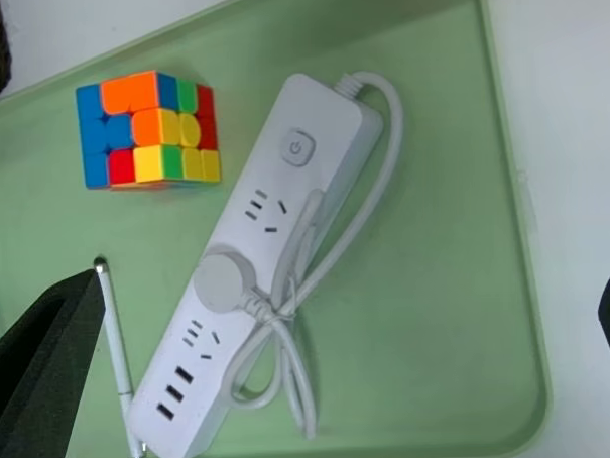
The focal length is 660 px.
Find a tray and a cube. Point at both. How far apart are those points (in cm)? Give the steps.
Tray: pixel (419, 316), depth ≈ 35.2 cm
Cube: pixel (146, 111), depth ≈ 34.3 cm
Gap in the image plane ≈ 18.1 cm
Depth gap = 35.2 − 34.3 = 0.9 cm
Total distance = √(gap in the image plane² + depth gap²) = √(18.1² + 0.9²) = 18.1 cm
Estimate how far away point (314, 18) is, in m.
0.356
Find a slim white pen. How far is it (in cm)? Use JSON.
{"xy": [123, 371], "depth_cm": 44.4}
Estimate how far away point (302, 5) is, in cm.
35.8
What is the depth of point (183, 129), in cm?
35.9
